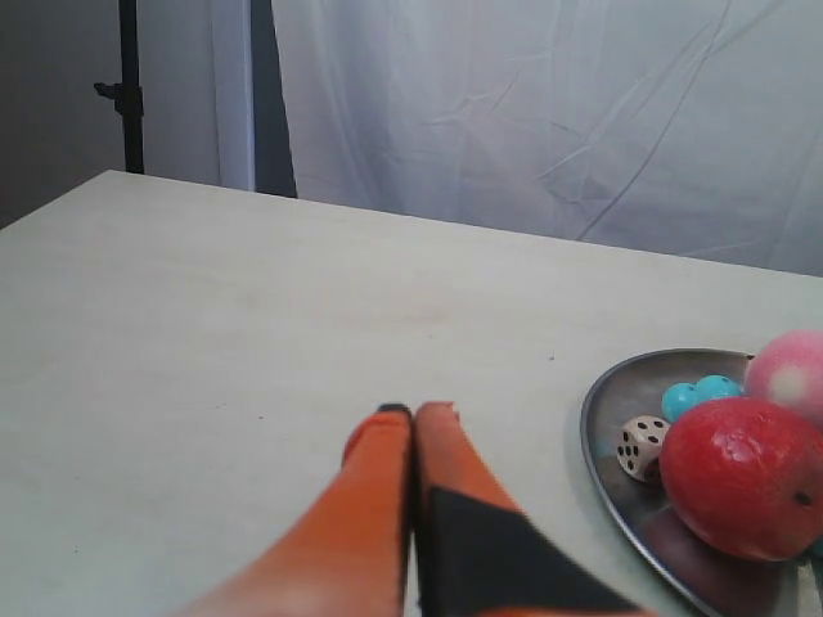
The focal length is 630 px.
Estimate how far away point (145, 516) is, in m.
0.328
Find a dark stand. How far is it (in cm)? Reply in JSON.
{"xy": [126, 91], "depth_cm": 80.3}
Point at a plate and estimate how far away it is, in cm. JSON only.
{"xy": [611, 437], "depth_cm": 40.6}
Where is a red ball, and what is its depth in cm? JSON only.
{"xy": [740, 476], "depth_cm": 30.9}
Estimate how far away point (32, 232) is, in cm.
58.6
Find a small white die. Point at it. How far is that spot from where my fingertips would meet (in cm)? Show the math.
Where the fingertips would meet: at (418, 448), depth ~ 12.0 cm
Small white die: at (638, 446), depth ~ 37.3 cm
Ahead = object depth - fingertip depth = 37.3 - 12.0 = 25.3 cm
Right of the fingertips ~ 13.2 cm
Down from the fingertips ~ 6.6 cm
Total distance = sqrt(ahead**2 + right**2 + down**2) = sqrt(25.3**2 + 13.2**2 + 6.6**2) = 29.3 cm
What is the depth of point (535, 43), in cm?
70.9
